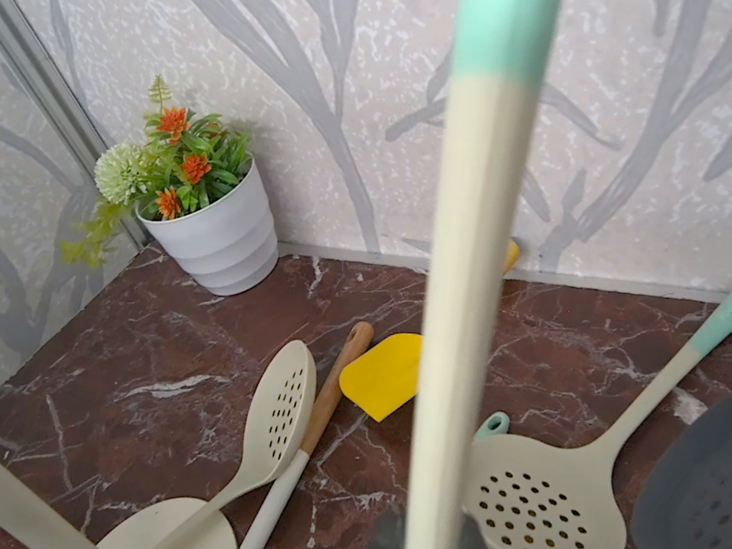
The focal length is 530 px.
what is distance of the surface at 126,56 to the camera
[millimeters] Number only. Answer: 609
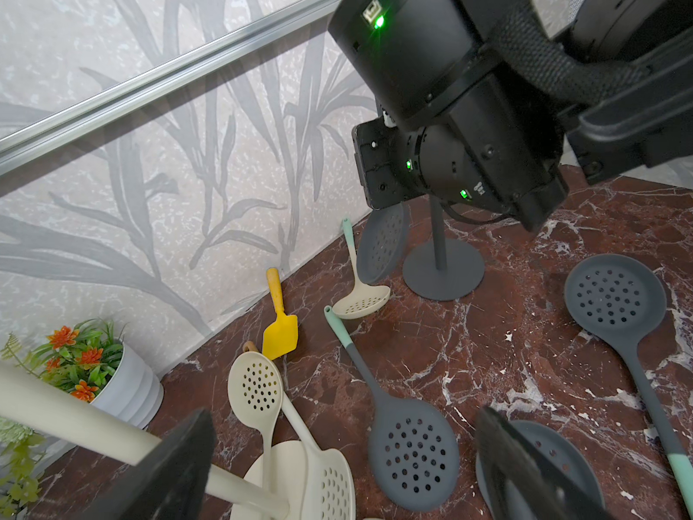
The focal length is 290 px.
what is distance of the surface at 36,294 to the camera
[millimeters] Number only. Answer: 430
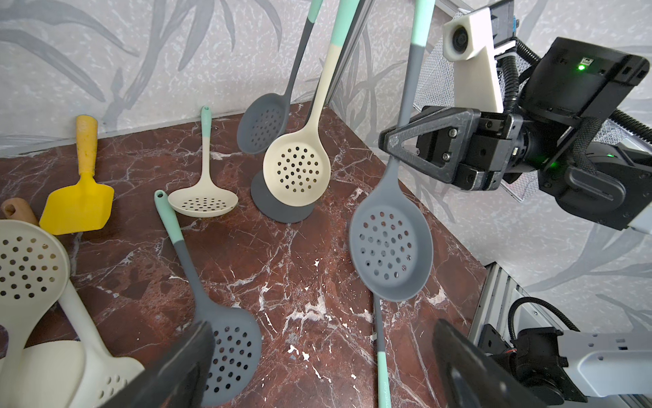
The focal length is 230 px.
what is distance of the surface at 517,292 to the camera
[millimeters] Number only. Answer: 624
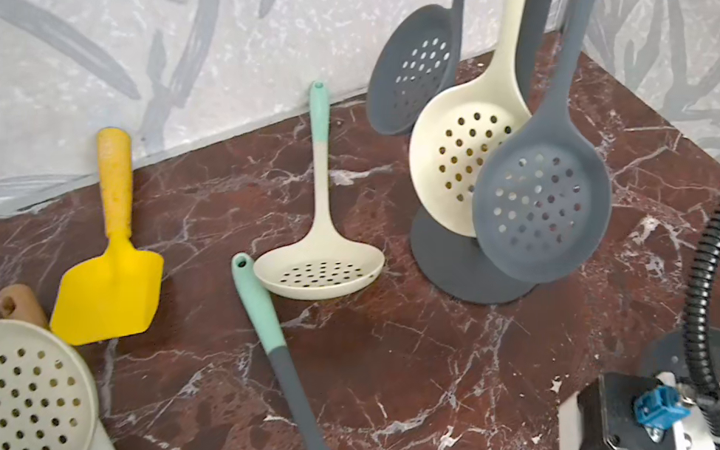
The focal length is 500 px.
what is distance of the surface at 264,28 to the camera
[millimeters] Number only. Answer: 571
